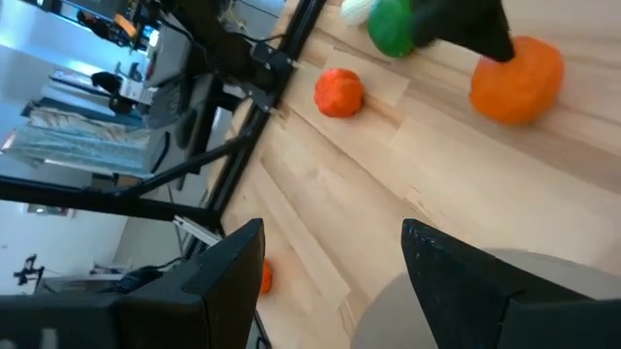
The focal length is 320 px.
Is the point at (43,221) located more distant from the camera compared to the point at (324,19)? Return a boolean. True
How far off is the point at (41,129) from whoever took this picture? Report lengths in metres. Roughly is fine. Around 4.21 metres
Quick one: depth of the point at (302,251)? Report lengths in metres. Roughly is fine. Around 0.52 metres
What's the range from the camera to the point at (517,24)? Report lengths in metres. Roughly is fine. Around 0.33 metres
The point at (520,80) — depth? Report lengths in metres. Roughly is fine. Around 0.26 metres
